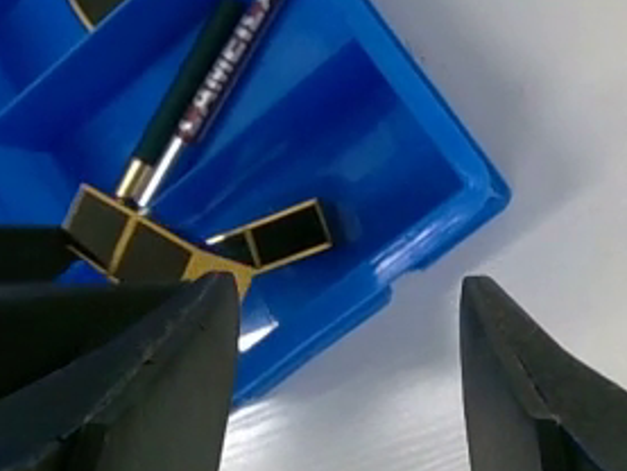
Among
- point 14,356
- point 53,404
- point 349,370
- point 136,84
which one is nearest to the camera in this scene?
point 53,404

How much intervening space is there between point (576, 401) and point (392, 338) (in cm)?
32.4

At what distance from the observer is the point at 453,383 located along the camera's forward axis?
40.3 cm

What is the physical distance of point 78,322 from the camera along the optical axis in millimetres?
228

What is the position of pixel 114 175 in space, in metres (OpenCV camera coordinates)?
(-0.101, -0.031, 0.460)

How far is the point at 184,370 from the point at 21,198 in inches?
13.11

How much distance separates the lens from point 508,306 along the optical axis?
0.415ft

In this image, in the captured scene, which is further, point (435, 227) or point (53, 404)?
point (435, 227)

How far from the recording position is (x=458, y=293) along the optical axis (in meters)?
0.403

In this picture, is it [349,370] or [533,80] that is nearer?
[533,80]

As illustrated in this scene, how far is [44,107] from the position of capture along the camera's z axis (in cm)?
43.2

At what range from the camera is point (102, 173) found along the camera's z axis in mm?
463

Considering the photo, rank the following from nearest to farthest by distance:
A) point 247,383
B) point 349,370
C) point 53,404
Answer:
point 53,404
point 247,383
point 349,370

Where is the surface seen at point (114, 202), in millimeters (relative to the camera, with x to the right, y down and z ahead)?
(-65, -11, 298)

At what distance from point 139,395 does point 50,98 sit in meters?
0.358

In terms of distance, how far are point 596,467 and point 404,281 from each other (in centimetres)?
34.2

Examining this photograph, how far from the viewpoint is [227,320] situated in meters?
0.147

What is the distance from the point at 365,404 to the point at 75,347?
0.213 m

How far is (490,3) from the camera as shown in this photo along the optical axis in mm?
399

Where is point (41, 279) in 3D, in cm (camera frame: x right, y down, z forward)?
(-9.0, 1.4, 30.6)

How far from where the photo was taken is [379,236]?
1.345 feet

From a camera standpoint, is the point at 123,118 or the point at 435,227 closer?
the point at 435,227

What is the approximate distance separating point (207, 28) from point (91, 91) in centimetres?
6.6
